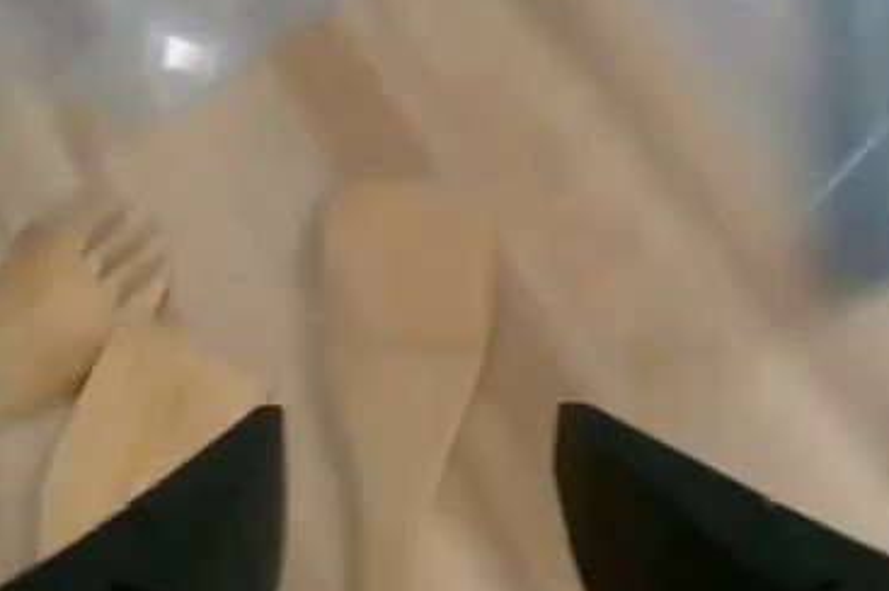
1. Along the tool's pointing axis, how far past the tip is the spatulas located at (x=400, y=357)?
About 161 mm.
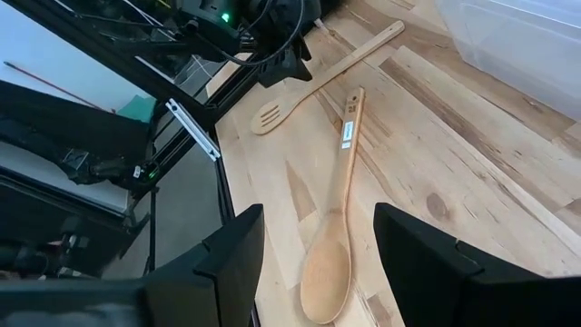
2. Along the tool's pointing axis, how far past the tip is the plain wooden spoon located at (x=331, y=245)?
About 188 mm.
